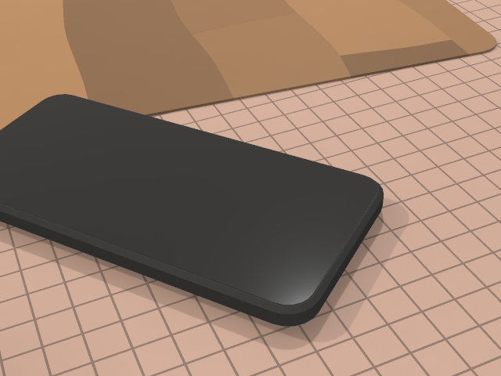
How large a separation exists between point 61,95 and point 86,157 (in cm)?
4.8

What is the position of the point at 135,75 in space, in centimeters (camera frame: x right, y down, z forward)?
(-5.2, -5.1, 33.5)

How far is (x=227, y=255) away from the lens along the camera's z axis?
22.6 centimetres

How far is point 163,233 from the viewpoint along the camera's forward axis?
23.6 cm

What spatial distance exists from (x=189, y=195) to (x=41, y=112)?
84mm

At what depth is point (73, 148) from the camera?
275 mm

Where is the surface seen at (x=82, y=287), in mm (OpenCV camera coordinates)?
(-52, 31, 231)

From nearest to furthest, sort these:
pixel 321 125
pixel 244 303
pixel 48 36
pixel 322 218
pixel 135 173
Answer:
pixel 244 303, pixel 322 218, pixel 135 173, pixel 321 125, pixel 48 36

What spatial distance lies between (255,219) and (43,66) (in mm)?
158

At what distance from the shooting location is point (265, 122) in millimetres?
303

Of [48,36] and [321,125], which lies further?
[48,36]

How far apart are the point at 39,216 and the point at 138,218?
0.03 m

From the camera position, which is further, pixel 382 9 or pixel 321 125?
pixel 382 9

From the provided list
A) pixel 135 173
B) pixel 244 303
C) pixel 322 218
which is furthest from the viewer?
pixel 135 173

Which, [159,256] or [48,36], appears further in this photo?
[48,36]

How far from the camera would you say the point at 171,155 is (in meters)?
0.27

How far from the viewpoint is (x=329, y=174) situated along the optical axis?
25.8 centimetres

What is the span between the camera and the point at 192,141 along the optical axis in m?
0.28

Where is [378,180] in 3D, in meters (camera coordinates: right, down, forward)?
(0.046, -0.003, 0.269)

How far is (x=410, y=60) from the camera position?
1.110 feet

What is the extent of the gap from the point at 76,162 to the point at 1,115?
2.50 inches

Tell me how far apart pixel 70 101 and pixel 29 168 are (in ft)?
0.15

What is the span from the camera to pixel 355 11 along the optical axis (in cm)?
38.2
